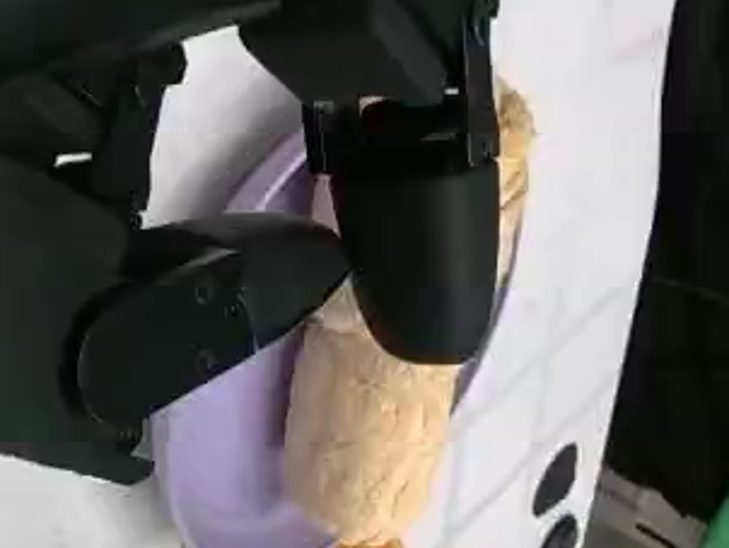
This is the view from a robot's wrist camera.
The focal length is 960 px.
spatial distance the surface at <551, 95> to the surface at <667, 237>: 54.7cm.
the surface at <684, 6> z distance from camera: 88.2cm.
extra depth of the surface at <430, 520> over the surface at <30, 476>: 24.8cm.
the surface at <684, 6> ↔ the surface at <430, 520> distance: 58.5cm.
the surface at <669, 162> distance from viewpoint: 93.2cm.
